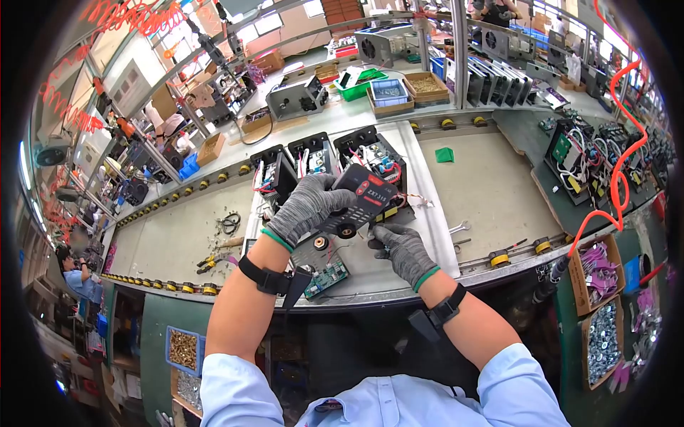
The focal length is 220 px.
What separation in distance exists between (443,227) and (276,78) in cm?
177.5

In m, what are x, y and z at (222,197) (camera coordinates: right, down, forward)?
(-0.606, -0.082, 0.913)

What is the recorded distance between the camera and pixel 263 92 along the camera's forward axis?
1.431 m

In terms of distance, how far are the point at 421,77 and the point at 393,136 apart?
405 millimetres

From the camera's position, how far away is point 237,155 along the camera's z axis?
92.7 cm

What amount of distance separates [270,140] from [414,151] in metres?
0.637

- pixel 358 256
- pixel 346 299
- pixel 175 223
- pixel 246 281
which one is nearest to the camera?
pixel 246 281

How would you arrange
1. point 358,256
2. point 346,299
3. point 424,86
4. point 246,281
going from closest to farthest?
point 246,281 < point 346,299 < point 358,256 < point 424,86

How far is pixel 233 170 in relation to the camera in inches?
36.62

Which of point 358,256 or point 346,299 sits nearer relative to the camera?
point 346,299

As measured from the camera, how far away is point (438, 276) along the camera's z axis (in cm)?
34.1

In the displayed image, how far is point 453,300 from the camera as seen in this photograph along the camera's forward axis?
0.312 meters

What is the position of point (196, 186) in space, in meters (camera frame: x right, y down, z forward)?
(-0.824, -0.152, 0.963)

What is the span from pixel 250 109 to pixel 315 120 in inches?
35.35

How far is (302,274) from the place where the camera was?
1.089ft

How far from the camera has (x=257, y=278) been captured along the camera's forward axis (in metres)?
0.284

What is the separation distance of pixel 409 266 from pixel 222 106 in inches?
58.61

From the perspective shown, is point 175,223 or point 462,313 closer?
point 462,313

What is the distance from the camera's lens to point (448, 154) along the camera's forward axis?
2.276ft

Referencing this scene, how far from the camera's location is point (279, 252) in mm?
306

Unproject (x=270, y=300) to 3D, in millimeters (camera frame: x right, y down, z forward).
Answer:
(-121, 132, 303)

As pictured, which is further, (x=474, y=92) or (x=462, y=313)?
(x=474, y=92)

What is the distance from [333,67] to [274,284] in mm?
1657
